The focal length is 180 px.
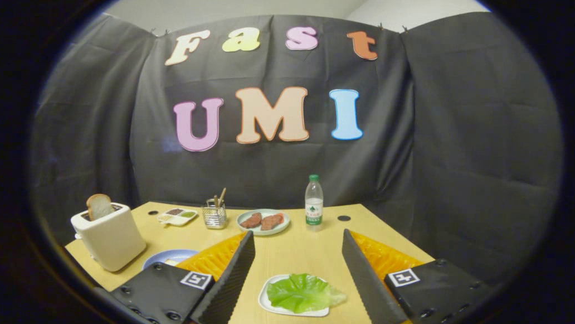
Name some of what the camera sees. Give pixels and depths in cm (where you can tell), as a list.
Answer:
- small wire holder (214, 214)
- pale blue plate (164, 255): 36.9 cm
- white toaster (109, 236)
- round plate (262, 221): 68.2 cm
- bench (297, 245): 53.9 cm
- clear bottle (313, 202)

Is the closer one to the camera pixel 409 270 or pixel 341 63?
pixel 409 270

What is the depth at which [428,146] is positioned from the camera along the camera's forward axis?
0.81 m

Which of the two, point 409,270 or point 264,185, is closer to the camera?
point 409,270

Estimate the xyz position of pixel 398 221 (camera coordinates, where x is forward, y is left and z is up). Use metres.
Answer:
(0.943, -0.689, -0.436)

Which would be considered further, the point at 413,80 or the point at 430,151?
the point at 413,80

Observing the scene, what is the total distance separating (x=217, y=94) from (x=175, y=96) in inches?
11.49

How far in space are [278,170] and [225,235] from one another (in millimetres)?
481

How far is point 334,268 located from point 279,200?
0.60 meters

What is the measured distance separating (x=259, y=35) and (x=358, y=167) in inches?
43.41

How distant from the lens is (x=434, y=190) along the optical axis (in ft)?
2.47

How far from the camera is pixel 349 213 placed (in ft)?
2.56

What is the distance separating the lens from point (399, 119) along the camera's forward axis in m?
0.93

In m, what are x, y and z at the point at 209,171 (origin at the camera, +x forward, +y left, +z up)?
(0.935, 0.426, -0.058)

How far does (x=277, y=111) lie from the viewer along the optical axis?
0.93m

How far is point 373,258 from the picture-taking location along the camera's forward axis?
0.296ft

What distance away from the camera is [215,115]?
2.980 ft

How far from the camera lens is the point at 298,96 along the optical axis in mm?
923
